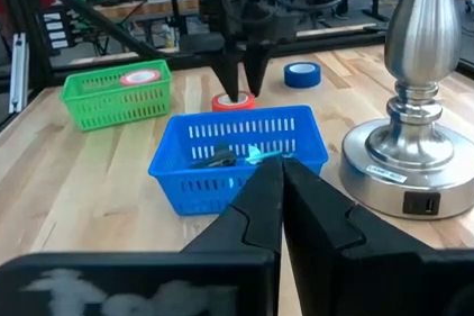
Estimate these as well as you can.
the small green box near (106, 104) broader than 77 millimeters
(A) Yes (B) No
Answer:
A
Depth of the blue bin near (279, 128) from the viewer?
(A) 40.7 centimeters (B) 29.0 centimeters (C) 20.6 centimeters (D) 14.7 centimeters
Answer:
A
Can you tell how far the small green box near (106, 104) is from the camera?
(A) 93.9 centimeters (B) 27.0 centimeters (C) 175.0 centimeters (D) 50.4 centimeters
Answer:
D
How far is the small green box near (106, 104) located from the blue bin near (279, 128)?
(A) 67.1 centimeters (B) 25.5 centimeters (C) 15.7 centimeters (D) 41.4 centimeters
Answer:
B
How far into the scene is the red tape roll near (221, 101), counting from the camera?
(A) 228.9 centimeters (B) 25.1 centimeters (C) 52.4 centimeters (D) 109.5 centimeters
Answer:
C
